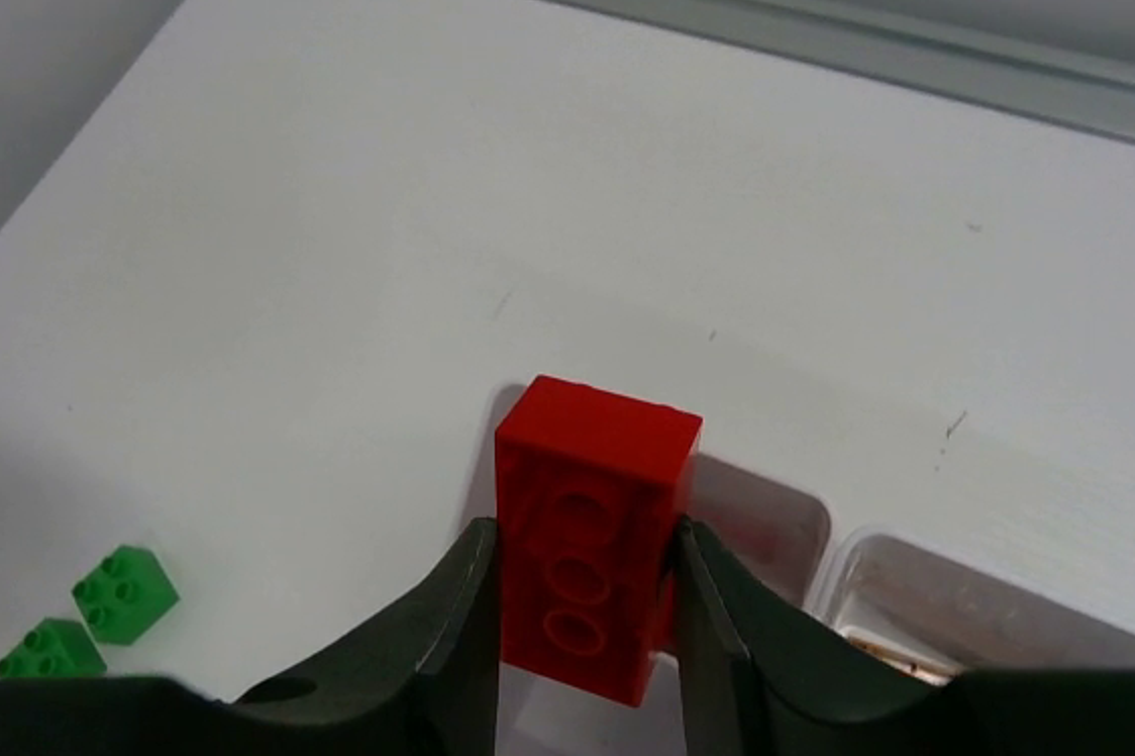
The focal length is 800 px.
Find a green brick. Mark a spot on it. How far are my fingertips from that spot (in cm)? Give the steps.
Where the fingertips would meet: pixel (591, 544), depth ≈ 14.9 cm
Green brick: pixel (122, 599), depth ≈ 34.6 cm
Forward = object depth − fingertip depth = 34.6 − 14.9 = 19.7 cm
Right of the fingertips ≈ -21.0 cm
Down from the fingertips ≈ 5.4 cm
Distance = √(forward² + right² + down²) = √(19.7² + (-21.0)² + 5.4²) = 29.3 cm
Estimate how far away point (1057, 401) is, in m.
0.31
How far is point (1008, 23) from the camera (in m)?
0.39
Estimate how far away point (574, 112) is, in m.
0.41
